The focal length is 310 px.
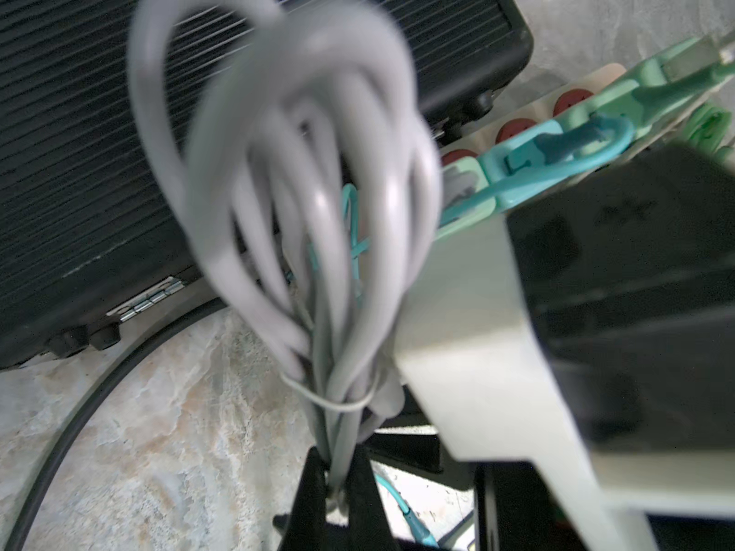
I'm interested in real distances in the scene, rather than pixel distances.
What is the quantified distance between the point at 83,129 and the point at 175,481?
0.178 m

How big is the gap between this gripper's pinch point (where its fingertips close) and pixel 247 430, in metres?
0.112

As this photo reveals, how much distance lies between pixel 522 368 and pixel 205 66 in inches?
6.23

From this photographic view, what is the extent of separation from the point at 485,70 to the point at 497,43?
0.046 feet

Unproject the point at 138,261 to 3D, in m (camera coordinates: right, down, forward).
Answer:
(-0.095, -0.006, 0.118)

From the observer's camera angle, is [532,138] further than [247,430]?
No

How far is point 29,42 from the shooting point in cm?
11.3

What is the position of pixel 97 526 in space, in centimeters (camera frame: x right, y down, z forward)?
(-15.4, 13.3, 15.7)

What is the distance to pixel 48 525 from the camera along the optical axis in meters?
0.152

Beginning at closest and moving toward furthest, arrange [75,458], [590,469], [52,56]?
[590,469], [52,56], [75,458]

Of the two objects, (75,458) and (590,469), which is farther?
(75,458)

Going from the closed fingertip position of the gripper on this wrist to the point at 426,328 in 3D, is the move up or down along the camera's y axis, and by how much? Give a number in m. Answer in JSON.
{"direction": "up", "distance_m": 0.044}

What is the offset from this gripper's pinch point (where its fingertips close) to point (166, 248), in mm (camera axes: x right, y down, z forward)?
(-75, -63, 28)

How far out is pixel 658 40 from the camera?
0.268m

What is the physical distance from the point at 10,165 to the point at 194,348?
0.112 meters

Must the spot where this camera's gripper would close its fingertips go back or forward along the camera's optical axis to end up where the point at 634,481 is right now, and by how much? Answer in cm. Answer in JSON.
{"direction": "back", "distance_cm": 4.5}

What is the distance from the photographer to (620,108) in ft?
0.475

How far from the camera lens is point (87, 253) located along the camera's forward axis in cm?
11.3

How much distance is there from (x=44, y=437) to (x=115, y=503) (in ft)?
0.173

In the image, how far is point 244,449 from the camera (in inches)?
7.01

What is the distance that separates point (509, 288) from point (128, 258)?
0.451ft

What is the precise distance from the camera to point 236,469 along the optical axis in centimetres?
17.6

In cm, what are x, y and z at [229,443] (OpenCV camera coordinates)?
(-8.4, 9.5, 17.6)

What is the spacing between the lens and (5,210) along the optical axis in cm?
10.8

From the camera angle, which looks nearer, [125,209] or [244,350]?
[125,209]

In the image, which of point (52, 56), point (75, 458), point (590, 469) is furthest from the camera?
point (75, 458)

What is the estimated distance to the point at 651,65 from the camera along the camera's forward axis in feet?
0.513
